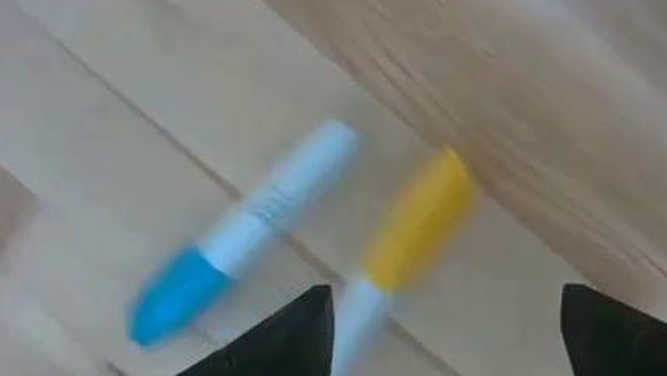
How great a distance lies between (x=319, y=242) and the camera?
0.135 meters

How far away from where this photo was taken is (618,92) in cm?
10.6

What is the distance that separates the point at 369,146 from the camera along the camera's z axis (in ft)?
0.412

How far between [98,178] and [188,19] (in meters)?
0.052

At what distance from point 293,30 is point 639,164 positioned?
0.288 ft

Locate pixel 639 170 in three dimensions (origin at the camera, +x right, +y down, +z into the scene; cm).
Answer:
(7.1, -0.4, 10.8)

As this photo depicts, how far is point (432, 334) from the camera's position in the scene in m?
0.131

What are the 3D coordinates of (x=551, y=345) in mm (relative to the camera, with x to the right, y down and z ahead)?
(57, 41, 122)

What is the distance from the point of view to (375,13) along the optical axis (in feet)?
0.390

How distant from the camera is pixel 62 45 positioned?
14.5 cm

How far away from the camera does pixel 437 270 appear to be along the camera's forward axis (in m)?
0.127

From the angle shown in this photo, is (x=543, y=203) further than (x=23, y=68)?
No

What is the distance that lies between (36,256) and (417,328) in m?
0.117

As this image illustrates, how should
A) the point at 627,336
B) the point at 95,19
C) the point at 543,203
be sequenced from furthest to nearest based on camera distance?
the point at 95,19
the point at 543,203
the point at 627,336

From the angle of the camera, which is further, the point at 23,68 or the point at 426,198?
the point at 23,68

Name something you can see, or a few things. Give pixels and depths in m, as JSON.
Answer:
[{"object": "table", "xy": [646, 118], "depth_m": 0.106}, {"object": "blue marker", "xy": [237, 235], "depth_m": 0.133}, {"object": "yellow marker", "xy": [413, 220], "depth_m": 0.121}]

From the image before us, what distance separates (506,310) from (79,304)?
0.127 metres

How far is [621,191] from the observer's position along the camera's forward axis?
110 millimetres
